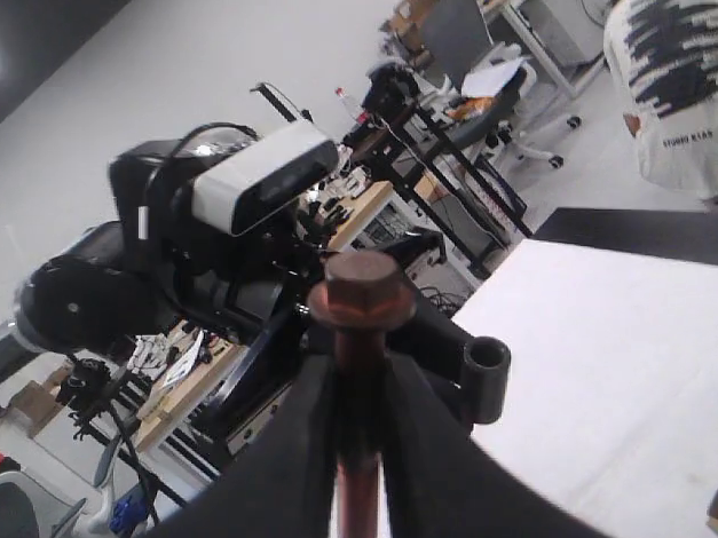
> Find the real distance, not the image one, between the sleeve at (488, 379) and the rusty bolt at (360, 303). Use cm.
approximately 13.9 cm
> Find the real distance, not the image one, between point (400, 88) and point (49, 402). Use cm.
approximately 354.4 cm
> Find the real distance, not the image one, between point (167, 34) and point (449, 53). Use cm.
approximately 270.1 cm
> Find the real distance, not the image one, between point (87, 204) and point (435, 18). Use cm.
approximately 333.1 cm
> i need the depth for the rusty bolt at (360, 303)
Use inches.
approximately 3.8 in
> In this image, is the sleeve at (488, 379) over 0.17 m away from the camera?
yes
